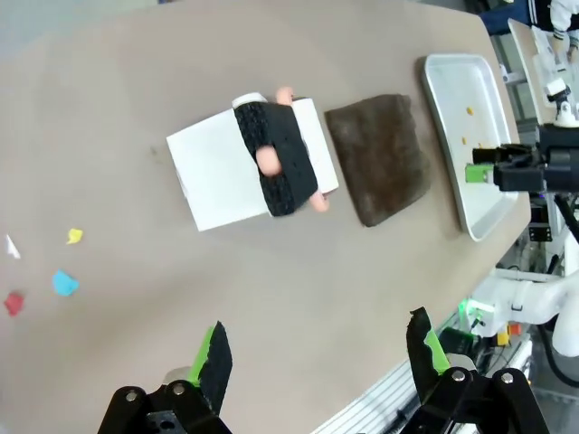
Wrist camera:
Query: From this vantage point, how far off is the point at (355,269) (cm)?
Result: approx. 44.1 cm
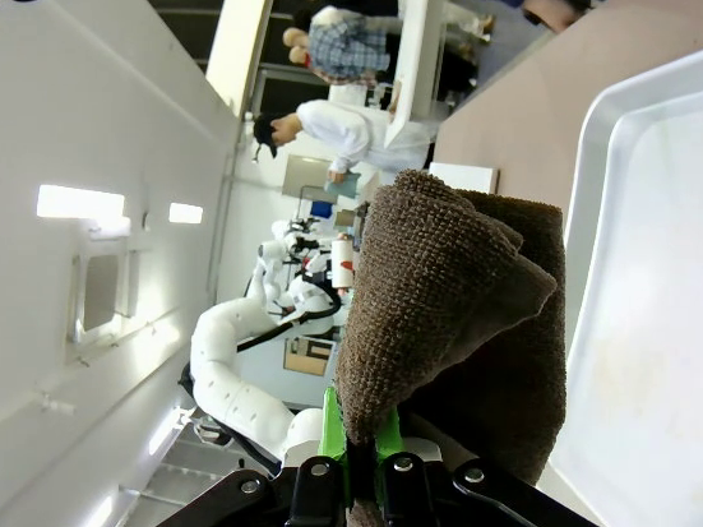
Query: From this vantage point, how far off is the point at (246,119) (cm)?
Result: approx. 532.1 cm
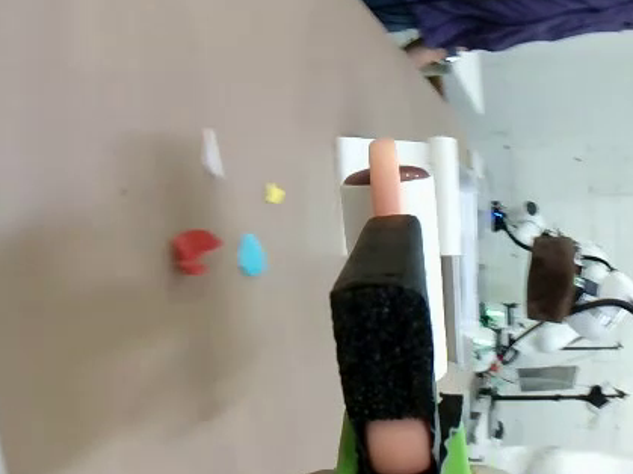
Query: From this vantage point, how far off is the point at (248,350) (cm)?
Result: approx. 31.5 cm
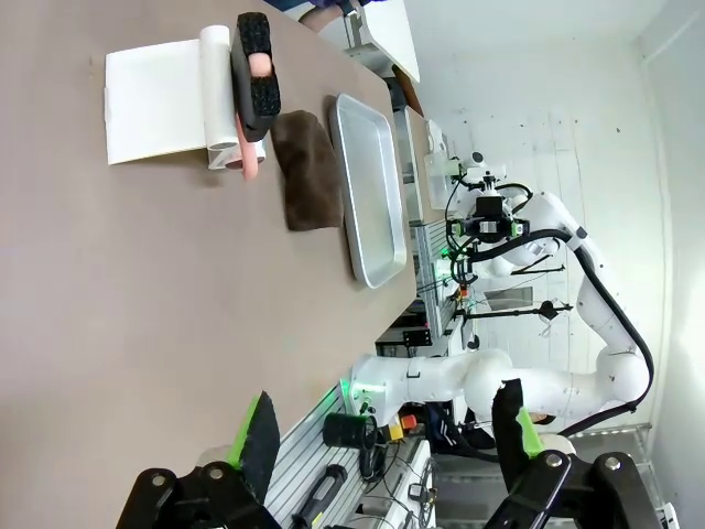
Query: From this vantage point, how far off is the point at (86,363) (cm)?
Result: approx. 24.9 cm
